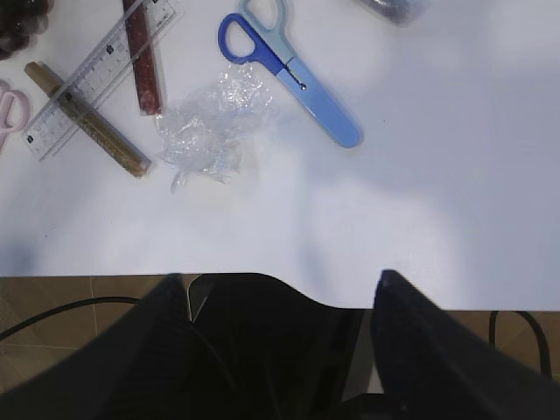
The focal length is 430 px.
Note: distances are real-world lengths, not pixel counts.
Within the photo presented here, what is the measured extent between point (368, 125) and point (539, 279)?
0.441 feet

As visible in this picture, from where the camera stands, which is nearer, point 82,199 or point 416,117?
point 416,117

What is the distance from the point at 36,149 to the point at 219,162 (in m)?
0.156

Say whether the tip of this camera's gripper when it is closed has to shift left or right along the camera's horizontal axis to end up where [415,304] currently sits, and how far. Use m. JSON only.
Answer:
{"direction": "right", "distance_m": 0.031}

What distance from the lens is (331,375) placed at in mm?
675

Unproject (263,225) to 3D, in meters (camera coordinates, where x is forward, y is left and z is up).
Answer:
(0.302, 0.013, -0.023)

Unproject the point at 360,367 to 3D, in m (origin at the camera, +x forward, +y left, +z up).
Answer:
(0.714, -0.130, -0.287)

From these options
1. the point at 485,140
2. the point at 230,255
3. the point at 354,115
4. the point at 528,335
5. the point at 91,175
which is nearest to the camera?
the point at 485,140

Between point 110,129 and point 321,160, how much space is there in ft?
0.548

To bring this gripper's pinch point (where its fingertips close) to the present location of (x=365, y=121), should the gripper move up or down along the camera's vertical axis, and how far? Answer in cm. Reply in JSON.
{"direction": "up", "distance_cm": 7.1}

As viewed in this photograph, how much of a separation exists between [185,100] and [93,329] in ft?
4.167

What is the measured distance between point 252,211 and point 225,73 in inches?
3.89

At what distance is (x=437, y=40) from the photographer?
0.257 metres

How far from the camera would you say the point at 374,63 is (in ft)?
0.885

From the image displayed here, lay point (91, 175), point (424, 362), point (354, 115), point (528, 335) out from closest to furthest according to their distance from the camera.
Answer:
1. point (424, 362)
2. point (354, 115)
3. point (91, 175)
4. point (528, 335)

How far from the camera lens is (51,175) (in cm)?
35.7

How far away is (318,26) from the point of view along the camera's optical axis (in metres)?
0.279

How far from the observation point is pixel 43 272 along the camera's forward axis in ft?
1.213

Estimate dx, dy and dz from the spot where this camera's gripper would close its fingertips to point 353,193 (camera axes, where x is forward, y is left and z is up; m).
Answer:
(0.160, -0.048, 0.025)

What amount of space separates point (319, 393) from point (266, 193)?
45.7 centimetres

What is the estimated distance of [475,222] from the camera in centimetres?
25.9

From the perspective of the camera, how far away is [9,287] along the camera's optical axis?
4.596ft

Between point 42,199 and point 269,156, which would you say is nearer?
point 269,156

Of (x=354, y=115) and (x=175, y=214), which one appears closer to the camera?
(x=354, y=115)

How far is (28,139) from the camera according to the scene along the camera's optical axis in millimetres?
344

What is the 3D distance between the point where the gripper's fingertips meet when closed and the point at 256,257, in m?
0.187

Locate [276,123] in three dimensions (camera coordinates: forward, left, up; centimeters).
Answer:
(29.3, 0.4, 4.7)
